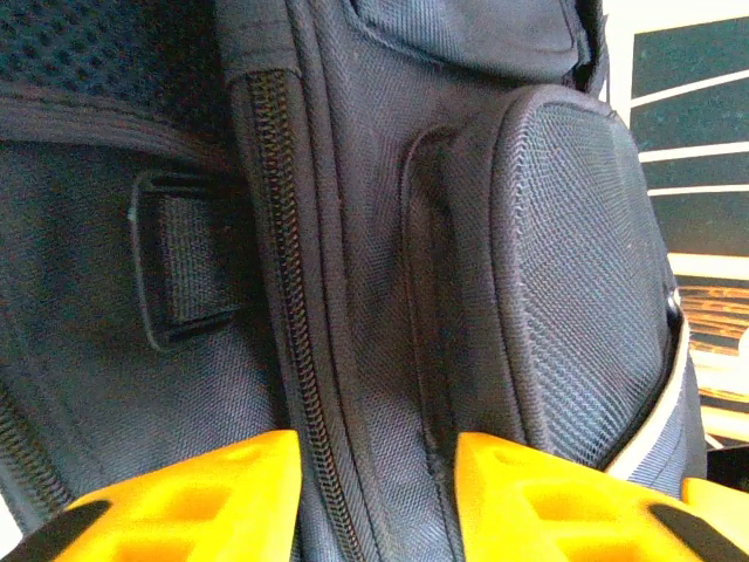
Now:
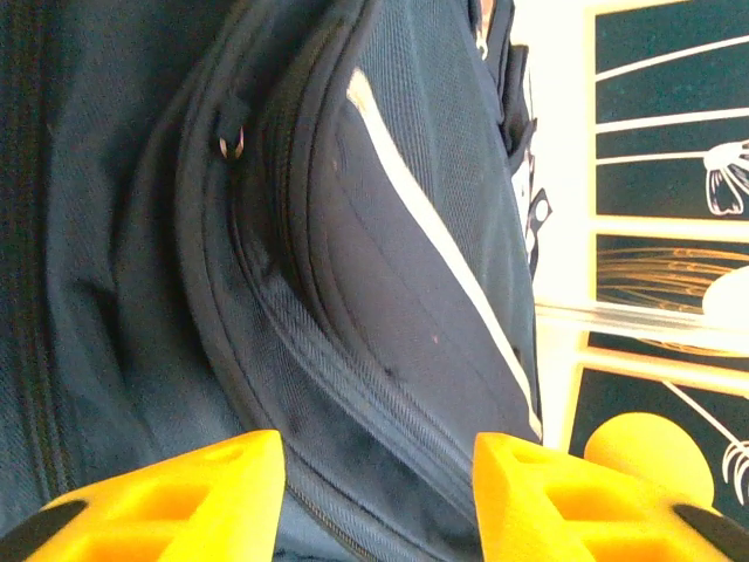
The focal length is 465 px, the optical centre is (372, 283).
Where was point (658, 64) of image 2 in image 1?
[704, 89]
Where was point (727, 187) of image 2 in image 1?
out of view
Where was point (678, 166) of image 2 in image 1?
[722, 200]
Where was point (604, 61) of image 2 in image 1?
[643, 86]
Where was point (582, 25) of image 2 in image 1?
[618, 45]
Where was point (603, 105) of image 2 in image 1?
[638, 134]
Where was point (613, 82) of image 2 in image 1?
[651, 108]
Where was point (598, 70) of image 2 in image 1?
[635, 95]
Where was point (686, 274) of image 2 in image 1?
[722, 315]
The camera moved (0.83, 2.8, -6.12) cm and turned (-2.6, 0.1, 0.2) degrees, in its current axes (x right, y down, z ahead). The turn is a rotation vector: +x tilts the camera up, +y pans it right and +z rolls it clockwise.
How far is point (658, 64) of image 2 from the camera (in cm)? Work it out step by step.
Same point in image 1: (704, 89)
Lens distortion: small
With the camera's turn undone = (704, 89) rotated by (2.6, -0.1, -0.2) degrees = (709, 63)
Shift in x = 709 − 658 = 51 px
Pixels from centre = 709 − 372 = 337 px
Depth = (focal length × move right − pixels from centre × move ahead) ÷ shift = (465 × 0.83 − 337 × (-6.12)) ÷ 51 = (385.95 − (-2062.44)) ÷ 51 = 2448.39 ÷ 51 = 48.0 cm
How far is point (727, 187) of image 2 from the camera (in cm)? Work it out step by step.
Same point in image 1: out of view, so can't triangulate
Estimated depth ≈ 56.9 cm
